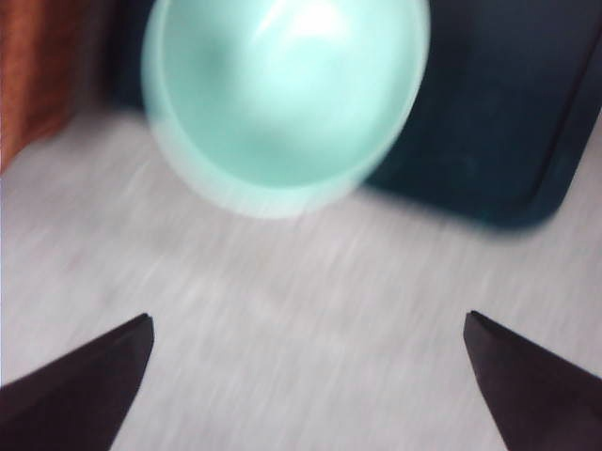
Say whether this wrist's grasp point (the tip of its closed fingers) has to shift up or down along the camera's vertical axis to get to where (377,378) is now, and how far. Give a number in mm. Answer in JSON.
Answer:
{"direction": "down", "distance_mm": 57}

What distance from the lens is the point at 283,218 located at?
0.805 ft

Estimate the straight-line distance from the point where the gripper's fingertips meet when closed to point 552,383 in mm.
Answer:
61

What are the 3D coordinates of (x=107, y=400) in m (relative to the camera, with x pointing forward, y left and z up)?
(0.100, 0.047, -0.041)

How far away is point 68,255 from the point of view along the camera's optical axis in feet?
0.947

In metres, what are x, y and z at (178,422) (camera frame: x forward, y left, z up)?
(0.278, 0.085, -0.130)

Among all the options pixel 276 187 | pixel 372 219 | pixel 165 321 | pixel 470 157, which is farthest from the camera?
pixel 165 321

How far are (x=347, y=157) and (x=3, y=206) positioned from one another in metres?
0.255

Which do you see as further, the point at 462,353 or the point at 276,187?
the point at 462,353

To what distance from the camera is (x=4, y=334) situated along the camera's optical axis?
0.312 meters

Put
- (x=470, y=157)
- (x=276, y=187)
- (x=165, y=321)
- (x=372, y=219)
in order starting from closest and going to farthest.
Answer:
(x=276, y=187) < (x=470, y=157) < (x=372, y=219) < (x=165, y=321)

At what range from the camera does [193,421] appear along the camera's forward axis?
10.84 inches

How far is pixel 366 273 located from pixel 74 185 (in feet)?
0.655

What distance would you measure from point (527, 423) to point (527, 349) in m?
0.016

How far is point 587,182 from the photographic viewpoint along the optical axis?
0.662 ft

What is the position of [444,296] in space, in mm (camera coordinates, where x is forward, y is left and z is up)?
(225, -72, -38)

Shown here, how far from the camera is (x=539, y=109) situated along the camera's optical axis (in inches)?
7.89

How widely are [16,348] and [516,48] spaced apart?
0.372 meters

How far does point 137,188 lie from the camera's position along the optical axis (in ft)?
0.884

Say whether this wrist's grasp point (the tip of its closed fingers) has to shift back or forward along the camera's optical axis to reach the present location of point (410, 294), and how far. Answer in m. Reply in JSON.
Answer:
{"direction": "forward", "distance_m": 0.107}

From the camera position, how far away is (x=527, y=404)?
0.093 metres

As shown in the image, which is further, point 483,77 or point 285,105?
point 285,105

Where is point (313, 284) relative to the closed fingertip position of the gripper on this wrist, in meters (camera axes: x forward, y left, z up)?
(0.121, -0.002, -0.005)

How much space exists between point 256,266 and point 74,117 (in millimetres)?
155

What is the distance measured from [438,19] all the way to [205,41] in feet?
0.376

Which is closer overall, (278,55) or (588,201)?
(588,201)

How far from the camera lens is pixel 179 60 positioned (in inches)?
7.84
